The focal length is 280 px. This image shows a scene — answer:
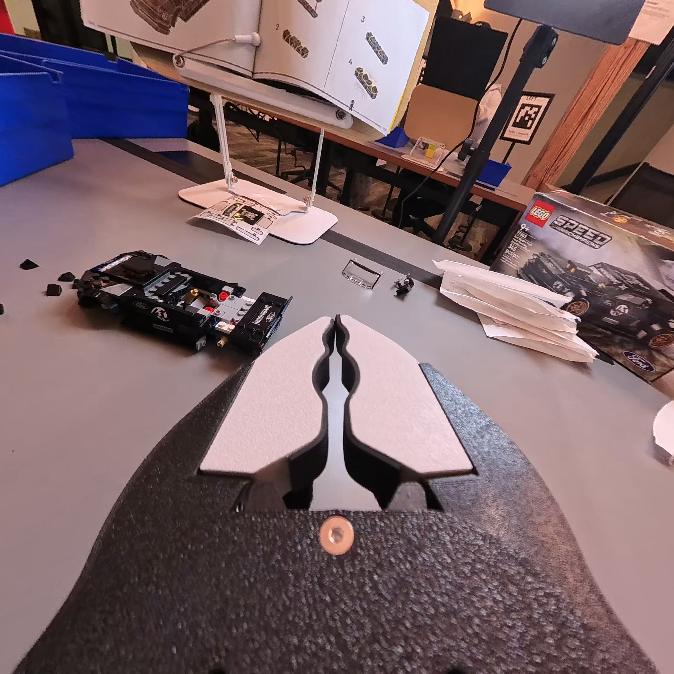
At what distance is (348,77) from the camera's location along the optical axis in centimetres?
31.5

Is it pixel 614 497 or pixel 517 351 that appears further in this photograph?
pixel 517 351

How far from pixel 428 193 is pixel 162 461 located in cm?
176.5

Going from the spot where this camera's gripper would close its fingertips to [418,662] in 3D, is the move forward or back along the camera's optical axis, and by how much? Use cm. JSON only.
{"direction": "back", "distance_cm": 10.7}

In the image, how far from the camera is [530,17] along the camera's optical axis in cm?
35.9

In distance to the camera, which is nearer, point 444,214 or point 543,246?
point 543,246

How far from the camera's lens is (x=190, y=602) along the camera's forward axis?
42 millimetres

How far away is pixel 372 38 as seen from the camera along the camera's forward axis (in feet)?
1.02

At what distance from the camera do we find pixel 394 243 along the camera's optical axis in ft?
1.68

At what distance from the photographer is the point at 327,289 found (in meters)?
0.34

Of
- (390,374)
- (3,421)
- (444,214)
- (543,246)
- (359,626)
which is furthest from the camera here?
(444,214)

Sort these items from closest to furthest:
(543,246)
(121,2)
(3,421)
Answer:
(3,421)
(121,2)
(543,246)

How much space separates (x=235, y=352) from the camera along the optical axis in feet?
0.78

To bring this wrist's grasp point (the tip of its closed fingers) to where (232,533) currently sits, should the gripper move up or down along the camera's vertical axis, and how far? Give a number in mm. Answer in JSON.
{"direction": "down", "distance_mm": 43}

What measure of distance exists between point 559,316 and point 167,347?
1.343 feet

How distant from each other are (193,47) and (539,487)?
1.570ft

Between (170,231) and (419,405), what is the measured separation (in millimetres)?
387

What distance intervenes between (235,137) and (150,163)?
165.50 inches

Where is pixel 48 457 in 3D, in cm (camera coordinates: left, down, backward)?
(15.5, 6.5, -15.2)

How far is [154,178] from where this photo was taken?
0.46m

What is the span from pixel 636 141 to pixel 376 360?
6005 millimetres

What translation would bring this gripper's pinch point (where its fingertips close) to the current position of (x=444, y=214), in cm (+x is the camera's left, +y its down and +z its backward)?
(-21.4, -23.5, -41.8)

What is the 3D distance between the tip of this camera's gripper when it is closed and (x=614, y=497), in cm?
27.0

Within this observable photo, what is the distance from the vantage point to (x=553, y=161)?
1.98m

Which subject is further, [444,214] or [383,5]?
[444,214]

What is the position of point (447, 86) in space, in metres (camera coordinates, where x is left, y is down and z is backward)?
(-0.505, -1.142, -1.289)

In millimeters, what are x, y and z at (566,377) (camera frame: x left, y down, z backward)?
(-270, 48, -332)
